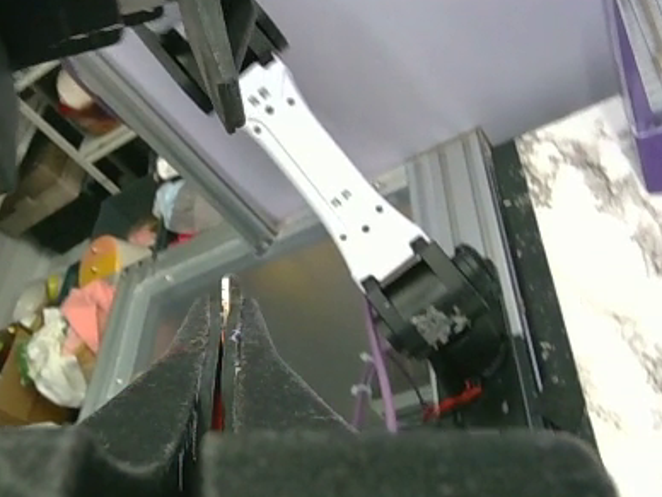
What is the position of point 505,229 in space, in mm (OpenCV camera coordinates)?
(174, -19, 696)

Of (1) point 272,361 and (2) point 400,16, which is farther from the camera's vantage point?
(2) point 400,16

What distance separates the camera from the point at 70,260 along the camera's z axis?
2.76 m

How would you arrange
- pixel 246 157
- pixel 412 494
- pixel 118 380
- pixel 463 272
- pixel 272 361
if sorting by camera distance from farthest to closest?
pixel 118 380
pixel 246 157
pixel 463 272
pixel 272 361
pixel 412 494

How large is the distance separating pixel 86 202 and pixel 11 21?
2712mm

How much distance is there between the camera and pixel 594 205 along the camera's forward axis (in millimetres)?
641

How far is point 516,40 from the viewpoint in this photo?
0.70 meters

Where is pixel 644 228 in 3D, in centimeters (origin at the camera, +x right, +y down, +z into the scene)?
(26.4, -1.8, 59.9)

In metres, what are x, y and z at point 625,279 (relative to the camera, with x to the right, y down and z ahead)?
(0.241, 0.025, 0.581)

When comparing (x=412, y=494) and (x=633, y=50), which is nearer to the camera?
(x=412, y=494)

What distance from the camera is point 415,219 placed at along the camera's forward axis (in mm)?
758

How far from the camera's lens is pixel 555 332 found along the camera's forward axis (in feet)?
1.95

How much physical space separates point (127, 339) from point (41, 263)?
2149 millimetres

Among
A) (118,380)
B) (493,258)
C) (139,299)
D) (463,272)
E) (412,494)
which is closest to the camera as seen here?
(412,494)

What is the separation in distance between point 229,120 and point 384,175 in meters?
0.68

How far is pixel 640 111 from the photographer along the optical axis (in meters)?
0.57

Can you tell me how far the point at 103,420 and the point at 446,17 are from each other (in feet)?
2.21

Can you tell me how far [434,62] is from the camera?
28.49 inches

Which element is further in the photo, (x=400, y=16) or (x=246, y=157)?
(x=246, y=157)

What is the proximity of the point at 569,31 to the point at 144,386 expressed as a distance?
699 mm

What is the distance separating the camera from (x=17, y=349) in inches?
78.78

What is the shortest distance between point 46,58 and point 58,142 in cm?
258.1

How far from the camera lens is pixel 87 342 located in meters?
1.95
